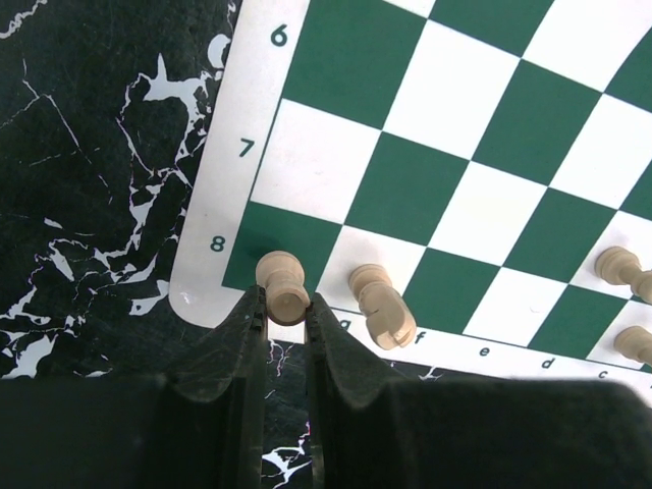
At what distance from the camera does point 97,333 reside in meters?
0.169

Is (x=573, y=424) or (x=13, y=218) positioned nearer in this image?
(x=573, y=424)

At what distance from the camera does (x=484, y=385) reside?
0.113 feet

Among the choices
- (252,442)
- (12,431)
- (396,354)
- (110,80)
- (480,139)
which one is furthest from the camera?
(396,354)

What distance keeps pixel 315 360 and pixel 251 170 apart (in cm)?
8.3

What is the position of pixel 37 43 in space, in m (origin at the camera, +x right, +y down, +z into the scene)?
(-0.085, -0.060, 0.123)

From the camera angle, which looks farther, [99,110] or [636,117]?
[636,117]

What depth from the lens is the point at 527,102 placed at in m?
0.161

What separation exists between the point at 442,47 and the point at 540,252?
3.83 inches

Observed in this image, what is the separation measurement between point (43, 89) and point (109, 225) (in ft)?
0.158

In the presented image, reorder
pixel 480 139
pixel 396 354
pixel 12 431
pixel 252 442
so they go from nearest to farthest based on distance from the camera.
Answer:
pixel 12 431 → pixel 252 442 → pixel 480 139 → pixel 396 354

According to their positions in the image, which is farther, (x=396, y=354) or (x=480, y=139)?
(x=396, y=354)

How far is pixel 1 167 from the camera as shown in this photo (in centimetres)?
13.6

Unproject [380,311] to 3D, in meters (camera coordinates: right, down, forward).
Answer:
(0.019, 0.023, 0.156)

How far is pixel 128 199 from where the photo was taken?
5.85 inches

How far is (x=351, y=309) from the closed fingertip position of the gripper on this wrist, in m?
0.046

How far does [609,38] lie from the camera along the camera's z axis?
157 mm

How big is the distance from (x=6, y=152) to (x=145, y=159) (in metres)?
0.044

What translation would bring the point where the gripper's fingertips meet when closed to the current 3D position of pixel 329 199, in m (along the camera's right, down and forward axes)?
(0.015, -0.036, 0.014)

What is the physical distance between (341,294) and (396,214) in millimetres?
40

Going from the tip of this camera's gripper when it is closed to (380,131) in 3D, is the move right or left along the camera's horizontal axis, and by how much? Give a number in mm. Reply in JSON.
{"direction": "right", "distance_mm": 33}

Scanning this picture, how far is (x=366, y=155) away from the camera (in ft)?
0.519

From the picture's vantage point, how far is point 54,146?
0.136m

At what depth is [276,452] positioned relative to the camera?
219 mm

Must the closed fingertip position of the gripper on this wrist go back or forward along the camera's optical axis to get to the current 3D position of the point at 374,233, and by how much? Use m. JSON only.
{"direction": "forward", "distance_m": 0.024}

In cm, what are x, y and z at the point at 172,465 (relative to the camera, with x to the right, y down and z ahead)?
(-1.5, 2.1, 4.1)

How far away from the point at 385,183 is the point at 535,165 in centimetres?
5.9
